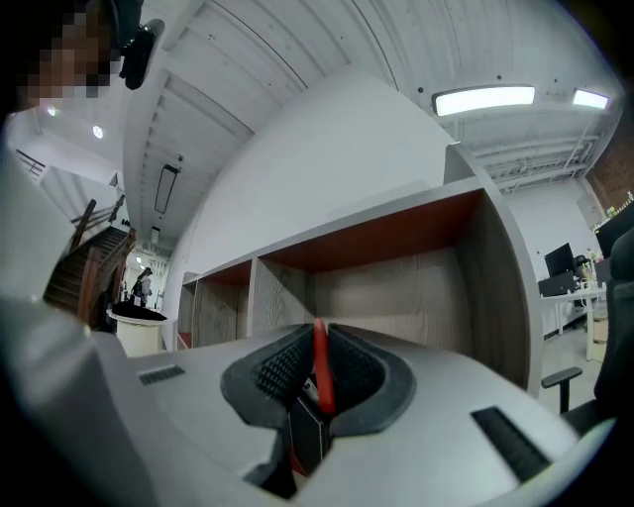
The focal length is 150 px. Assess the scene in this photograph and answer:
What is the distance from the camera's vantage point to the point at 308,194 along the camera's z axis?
0.382m

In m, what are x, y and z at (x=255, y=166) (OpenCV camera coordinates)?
(-0.377, -0.482, 0.741)

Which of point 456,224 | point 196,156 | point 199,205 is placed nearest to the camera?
point 456,224

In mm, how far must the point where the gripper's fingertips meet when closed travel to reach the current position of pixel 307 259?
112

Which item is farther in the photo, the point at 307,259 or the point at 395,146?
the point at 395,146

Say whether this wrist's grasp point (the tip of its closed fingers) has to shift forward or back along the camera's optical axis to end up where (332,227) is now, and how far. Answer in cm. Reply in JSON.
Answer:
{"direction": "forward", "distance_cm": 3.1}

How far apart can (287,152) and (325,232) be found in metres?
0.593

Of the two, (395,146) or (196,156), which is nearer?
(395,146)

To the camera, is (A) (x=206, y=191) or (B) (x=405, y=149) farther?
(A) (x=206, y=191)

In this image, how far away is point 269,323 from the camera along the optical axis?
0.184m

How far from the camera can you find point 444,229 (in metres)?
0.129

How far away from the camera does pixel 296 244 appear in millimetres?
160

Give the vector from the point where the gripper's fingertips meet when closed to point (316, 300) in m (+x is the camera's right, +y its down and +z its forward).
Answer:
(-0.002, 0.041, 0.170)

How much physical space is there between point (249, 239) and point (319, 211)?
0.985ft

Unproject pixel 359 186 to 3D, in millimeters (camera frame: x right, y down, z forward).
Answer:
(80, -138, 297)

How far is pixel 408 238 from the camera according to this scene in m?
0.150

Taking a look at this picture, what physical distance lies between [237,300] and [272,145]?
0.806 metres

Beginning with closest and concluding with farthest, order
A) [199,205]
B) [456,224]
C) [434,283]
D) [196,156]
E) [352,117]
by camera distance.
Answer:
[456,224] < [434,283] < [352,117] < [196,156] < [199,205]

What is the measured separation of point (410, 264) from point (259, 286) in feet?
0.716

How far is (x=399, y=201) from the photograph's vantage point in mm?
107

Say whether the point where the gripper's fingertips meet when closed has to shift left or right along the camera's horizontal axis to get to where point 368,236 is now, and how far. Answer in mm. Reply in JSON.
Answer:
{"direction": "right", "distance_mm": 54}

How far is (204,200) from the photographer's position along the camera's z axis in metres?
1.624

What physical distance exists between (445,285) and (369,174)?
25.5cm

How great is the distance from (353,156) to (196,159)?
228.9 centimetres

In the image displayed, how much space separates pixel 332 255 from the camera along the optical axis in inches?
7.76

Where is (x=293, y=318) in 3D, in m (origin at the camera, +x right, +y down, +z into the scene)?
(-0.044, 0.106, 0.222)

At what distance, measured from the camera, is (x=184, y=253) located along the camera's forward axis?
1.455 meters
